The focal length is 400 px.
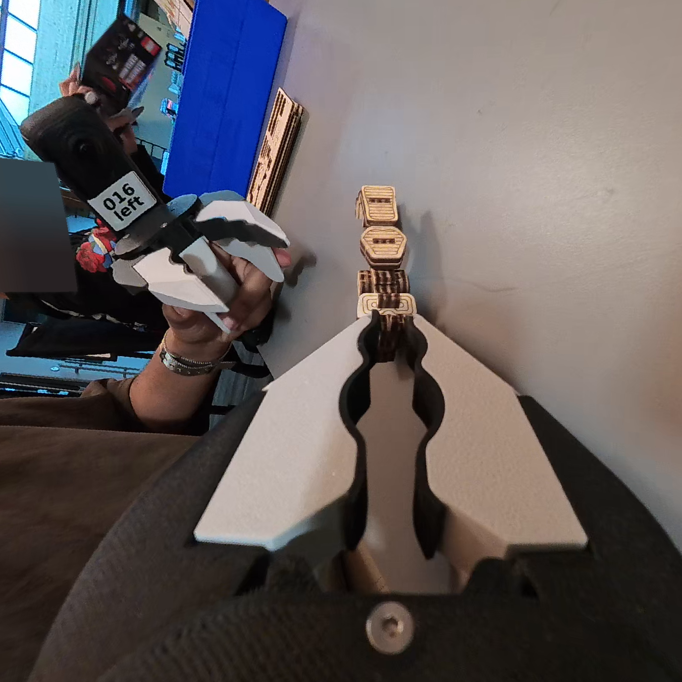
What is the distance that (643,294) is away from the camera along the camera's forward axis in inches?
3.42

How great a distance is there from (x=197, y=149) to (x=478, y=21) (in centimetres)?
48.4

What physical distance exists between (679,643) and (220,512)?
0.069 m

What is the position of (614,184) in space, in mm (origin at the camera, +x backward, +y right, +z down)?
(-98, 73, -41)

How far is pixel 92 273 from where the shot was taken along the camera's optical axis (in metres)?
1.037

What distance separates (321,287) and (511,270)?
169 mm

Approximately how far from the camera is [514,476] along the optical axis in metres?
0.070

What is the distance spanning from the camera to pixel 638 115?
96 millimetres

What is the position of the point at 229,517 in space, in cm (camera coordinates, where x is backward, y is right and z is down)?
(-6.9, -1.8, 3.0)

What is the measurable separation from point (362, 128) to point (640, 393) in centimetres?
24.0

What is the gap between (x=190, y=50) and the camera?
1.723 ft

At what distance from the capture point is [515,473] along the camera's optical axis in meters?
0.070

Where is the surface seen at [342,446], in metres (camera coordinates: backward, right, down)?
(-0.080, 0.001, 0.021)

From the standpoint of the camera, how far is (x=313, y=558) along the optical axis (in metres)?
0.070

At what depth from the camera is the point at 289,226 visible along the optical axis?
381 mm

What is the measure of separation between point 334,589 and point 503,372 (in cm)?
14.7

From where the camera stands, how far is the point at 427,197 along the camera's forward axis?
0.180 m
